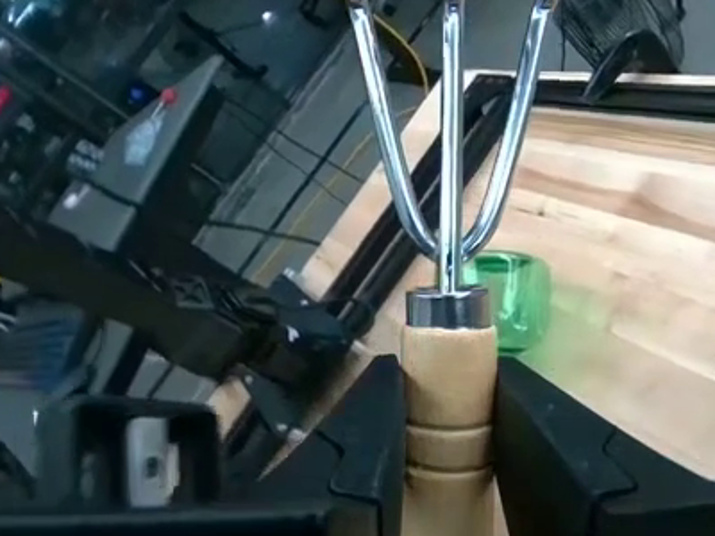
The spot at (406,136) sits 749 mm from the camera.
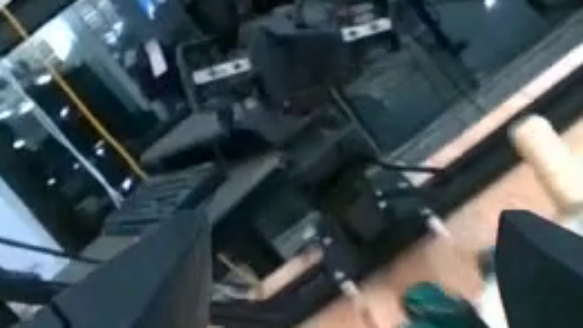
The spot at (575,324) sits 83 mm from the camera.
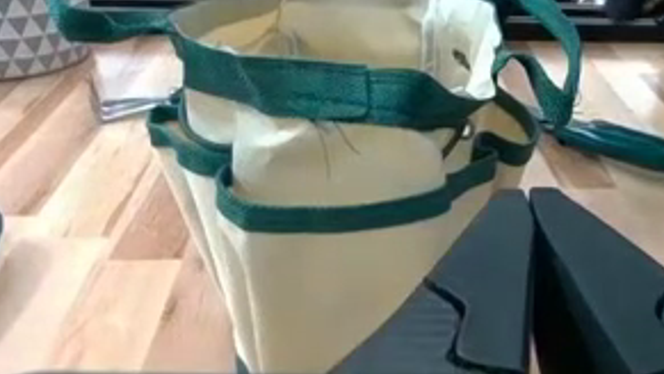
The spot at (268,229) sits 198 mm from the camera.
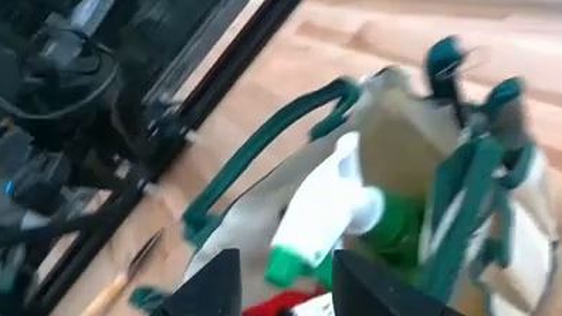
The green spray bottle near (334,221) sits 218 mm from the camera.
